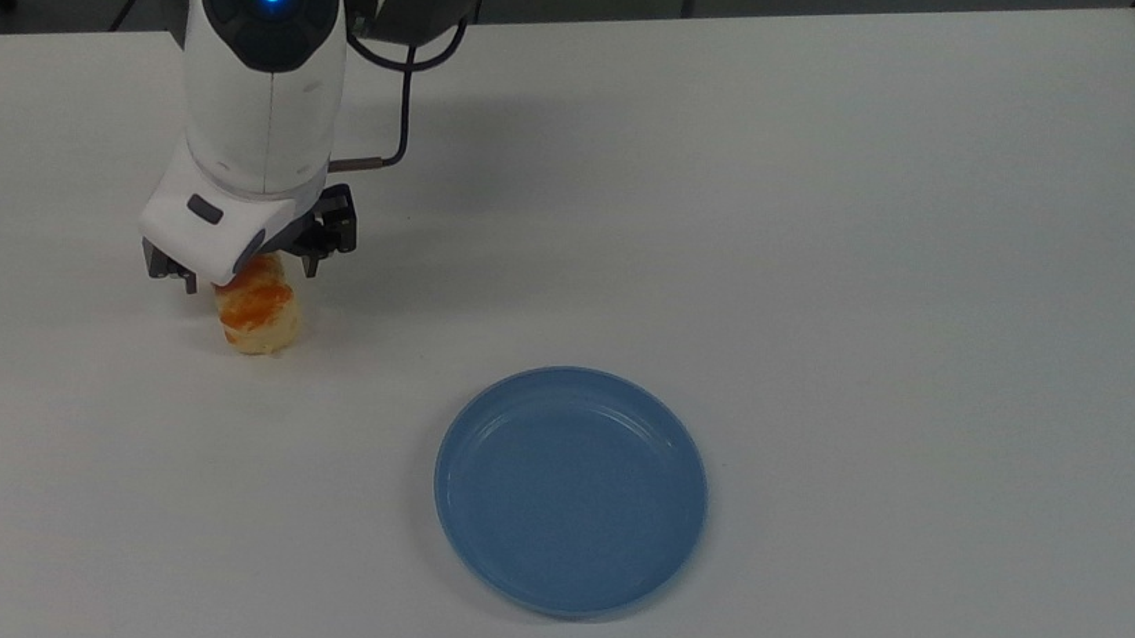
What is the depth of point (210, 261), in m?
0.737
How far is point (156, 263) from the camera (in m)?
0.858
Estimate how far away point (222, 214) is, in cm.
73.6
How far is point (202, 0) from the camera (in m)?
0.617
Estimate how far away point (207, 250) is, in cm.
73.6
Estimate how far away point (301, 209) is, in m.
0.763
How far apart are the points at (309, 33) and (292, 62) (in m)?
0.017
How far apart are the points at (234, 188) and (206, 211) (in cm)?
2.4
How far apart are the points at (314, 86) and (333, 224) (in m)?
0.241
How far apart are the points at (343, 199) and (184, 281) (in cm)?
14.1
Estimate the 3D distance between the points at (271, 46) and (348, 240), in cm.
29.2
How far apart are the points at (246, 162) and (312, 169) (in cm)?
4.3
